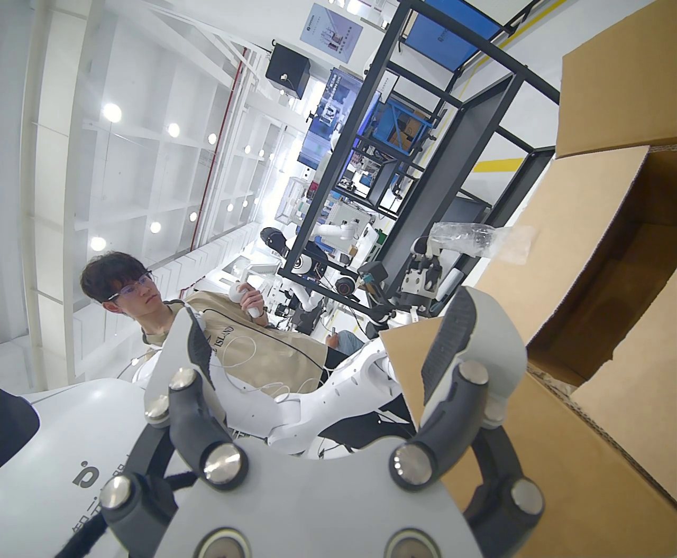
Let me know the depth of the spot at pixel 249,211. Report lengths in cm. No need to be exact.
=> Maybe 579 cm.
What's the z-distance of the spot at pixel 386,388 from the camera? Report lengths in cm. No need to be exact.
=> Roughly 48 cm.
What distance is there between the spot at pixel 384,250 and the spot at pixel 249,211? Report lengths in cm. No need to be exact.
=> My estimate is 538 cm.
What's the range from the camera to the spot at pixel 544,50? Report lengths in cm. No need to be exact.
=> It's about 170 cm away.
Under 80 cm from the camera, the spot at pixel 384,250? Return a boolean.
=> False
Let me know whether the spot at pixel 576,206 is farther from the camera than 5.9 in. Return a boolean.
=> True
